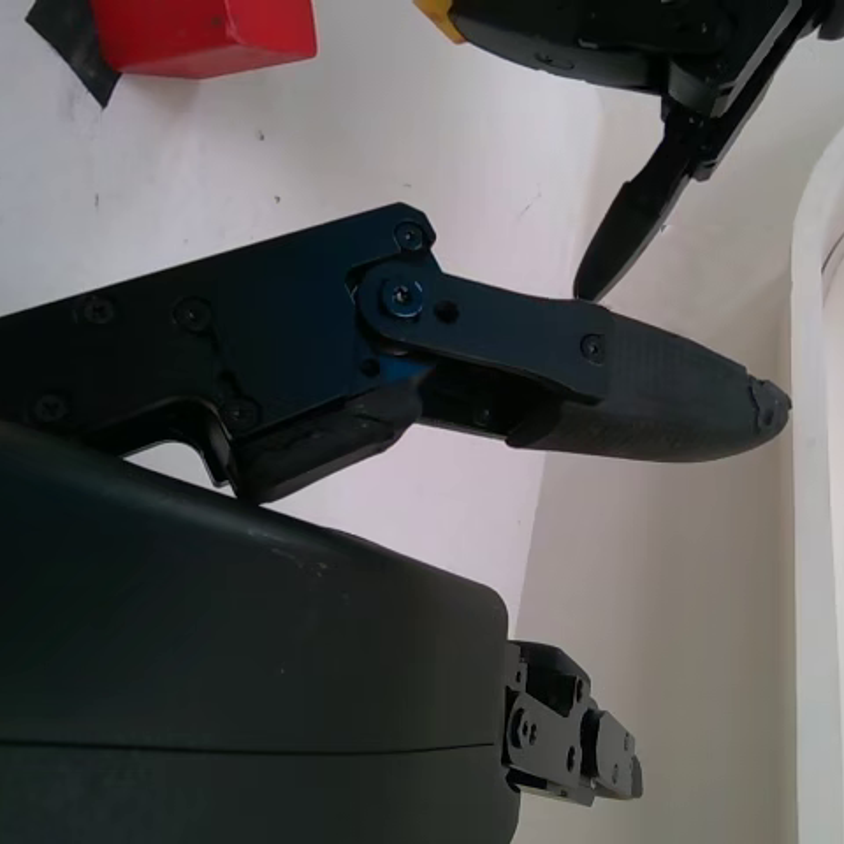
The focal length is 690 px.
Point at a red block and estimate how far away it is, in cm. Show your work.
Position in the image: (192, 39)
Edges: (101, 39), (315, 39)
Size in pixels = 315 - 101 = 214 px
Physical size ≈ 6.4 cm
Distance from the camera = focal length * physical size / size in pixels = 690 * 6.4 / 214 = 20.6 cm
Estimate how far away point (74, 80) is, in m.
0.20
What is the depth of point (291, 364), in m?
0.08
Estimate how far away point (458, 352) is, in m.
0.09
